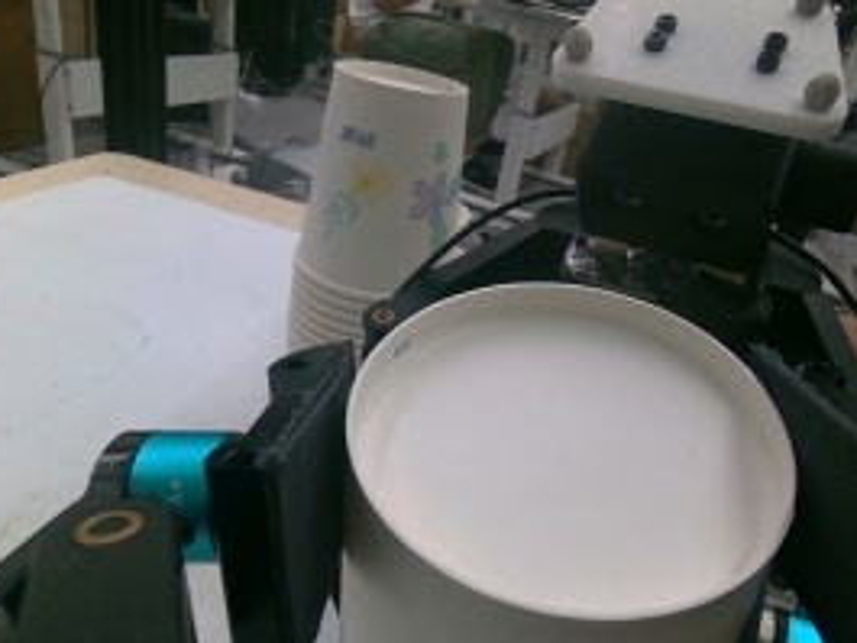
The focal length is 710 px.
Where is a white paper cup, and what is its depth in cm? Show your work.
Position in the image: (567, 512)
Endpoints: (347, 526), (777, 540)
Size in pixels = sqrt((777 - 347)^2 + (540 - 526)^2) = 430 px
Actual size ≈ 4.8 cm
Distance = focal length * actual size / size in pixels = 710 * 4.8 / 430 = 7.9 cm
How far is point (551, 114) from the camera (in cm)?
281.4
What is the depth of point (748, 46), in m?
0.129
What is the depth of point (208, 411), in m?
0.351
